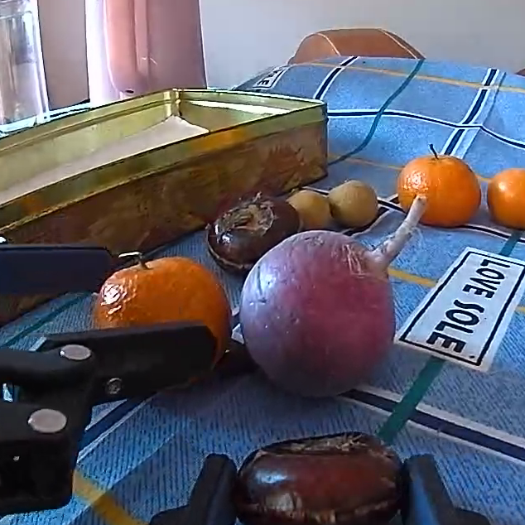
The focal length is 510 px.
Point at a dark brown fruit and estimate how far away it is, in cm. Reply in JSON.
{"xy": [260, 221], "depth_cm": 22.0}
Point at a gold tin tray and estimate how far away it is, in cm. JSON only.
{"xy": [118, 206], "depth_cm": 22.9}
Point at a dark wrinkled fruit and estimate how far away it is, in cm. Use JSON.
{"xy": [320, 493], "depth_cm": 10.2}
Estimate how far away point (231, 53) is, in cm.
223.3
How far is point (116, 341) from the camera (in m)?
0.121
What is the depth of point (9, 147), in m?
0.330
